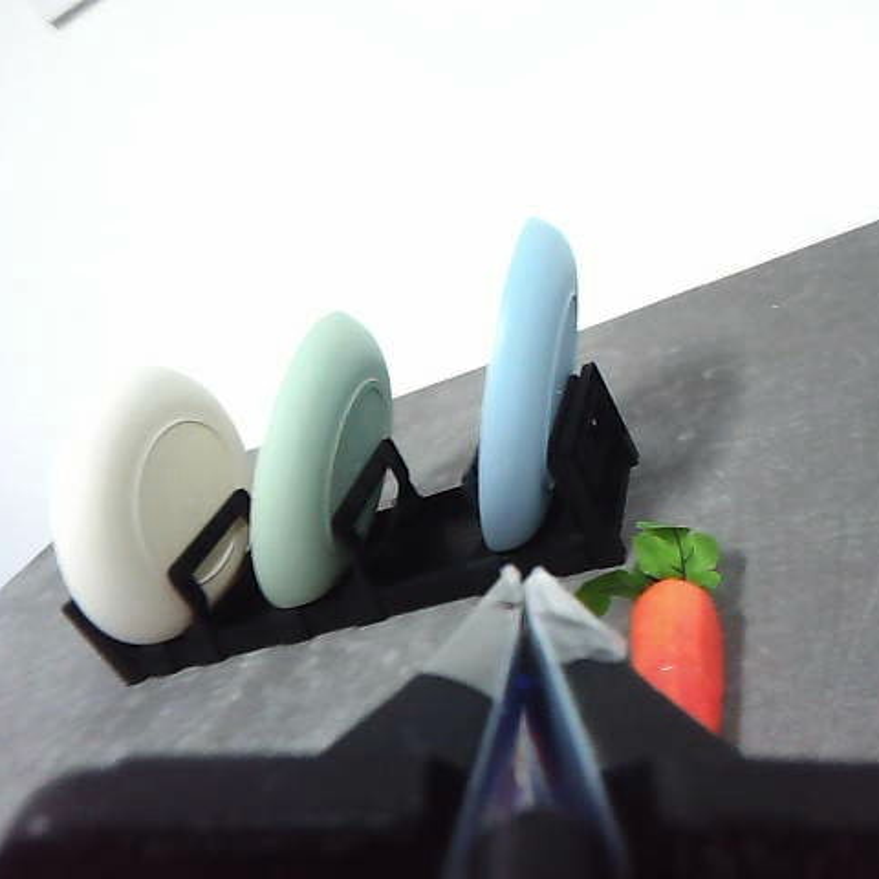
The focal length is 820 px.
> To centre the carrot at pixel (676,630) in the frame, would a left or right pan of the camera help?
Right
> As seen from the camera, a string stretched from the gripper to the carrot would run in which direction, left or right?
Right
